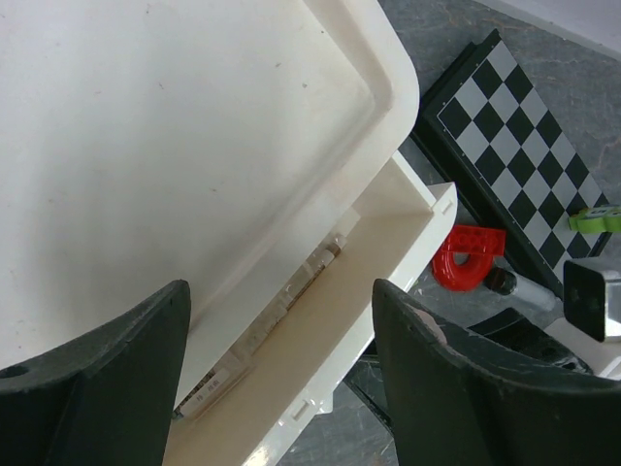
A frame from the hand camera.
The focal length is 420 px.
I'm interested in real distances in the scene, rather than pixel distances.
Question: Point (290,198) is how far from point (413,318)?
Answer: 3.0 in

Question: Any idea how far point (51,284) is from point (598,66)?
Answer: 30.0 in

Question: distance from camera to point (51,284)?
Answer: 5.2 in

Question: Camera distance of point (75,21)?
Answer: 5.2 in

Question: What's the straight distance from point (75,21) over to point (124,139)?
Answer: 1.6 in

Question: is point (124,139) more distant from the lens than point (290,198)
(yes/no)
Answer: No

